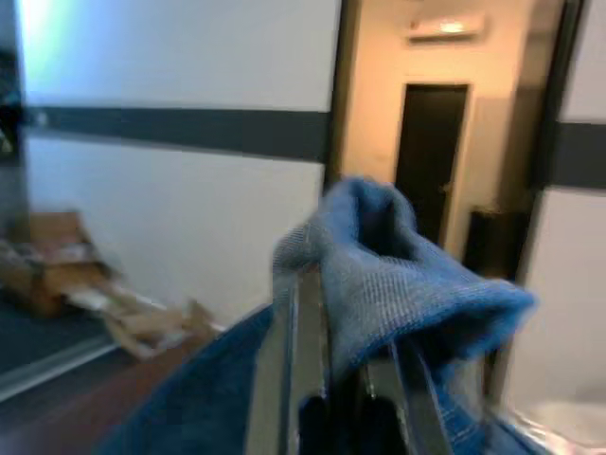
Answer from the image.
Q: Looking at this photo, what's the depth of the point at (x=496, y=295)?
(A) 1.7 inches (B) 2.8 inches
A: B
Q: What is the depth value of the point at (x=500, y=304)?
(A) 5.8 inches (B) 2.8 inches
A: B
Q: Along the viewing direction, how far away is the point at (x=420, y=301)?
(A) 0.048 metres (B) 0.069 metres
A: B
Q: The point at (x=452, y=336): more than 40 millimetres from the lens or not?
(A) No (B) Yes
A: B
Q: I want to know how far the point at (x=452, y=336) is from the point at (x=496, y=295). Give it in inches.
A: 0.6 inches
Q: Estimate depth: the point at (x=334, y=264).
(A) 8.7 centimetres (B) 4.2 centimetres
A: A
